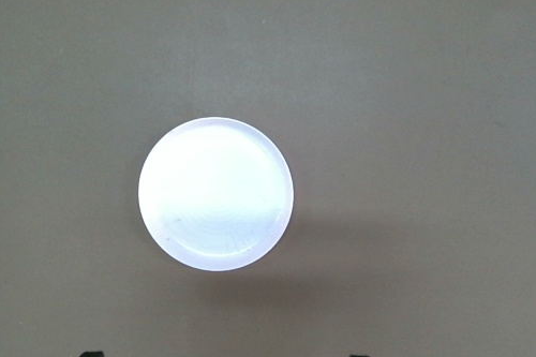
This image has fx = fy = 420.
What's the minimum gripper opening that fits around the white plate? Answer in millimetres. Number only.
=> 186
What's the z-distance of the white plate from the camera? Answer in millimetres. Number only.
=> 507
